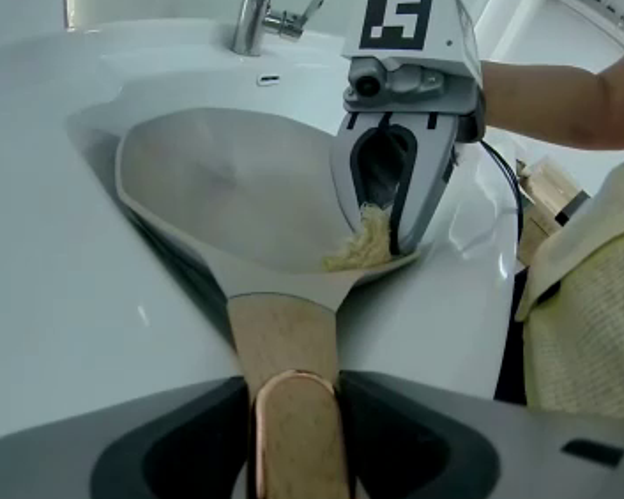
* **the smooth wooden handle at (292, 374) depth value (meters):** 0.096
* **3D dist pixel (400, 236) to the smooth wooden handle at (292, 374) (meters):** 0.119
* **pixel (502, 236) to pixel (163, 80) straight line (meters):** 0.401
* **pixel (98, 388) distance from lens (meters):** 0.085
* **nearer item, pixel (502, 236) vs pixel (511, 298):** pixel (511, 298)
